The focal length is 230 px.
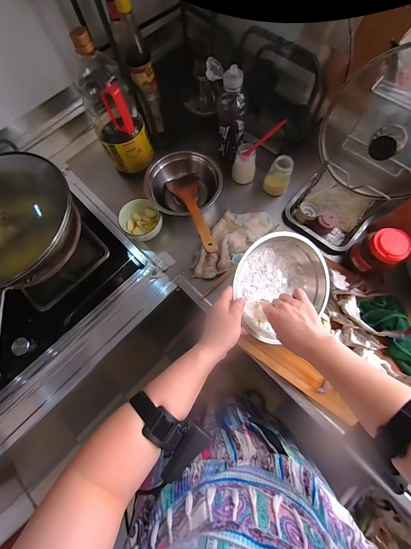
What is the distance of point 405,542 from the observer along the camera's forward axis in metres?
0.475

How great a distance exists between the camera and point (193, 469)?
336 millimetres

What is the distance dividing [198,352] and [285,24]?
0.851 m

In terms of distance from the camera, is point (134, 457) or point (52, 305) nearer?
point (134, 457)

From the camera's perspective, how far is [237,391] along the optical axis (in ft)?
4.158

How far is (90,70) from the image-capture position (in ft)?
1.537

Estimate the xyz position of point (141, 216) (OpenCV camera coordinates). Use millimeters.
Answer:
(-173, -157, 622)

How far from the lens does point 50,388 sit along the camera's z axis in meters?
0.510

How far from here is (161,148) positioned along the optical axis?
2.307 ft

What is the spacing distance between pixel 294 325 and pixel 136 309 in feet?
1.193

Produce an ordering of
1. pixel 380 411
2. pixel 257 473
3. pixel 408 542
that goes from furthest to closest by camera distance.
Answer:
pixel 408 542 → pixel 257 473 → pixel 380 411

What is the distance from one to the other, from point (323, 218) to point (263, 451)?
0.515 metres

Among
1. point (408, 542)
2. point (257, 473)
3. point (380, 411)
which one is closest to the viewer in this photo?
point (380, 411)

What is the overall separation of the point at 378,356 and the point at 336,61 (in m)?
0.720

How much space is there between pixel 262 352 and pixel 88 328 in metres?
0.406

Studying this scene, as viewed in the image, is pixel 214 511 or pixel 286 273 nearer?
pixel 214 511

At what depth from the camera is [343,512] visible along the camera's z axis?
343 millimetres

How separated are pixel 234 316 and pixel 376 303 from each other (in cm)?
35.7

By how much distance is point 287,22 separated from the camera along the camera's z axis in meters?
0.609

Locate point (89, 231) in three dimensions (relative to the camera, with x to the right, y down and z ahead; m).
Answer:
(-0.308, -0.114, 0.612)

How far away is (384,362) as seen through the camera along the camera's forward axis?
470 millimetres

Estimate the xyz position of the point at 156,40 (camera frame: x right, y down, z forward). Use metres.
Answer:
(-0.161, -0.772, 0.760)

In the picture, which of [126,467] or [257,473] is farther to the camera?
[257,473]
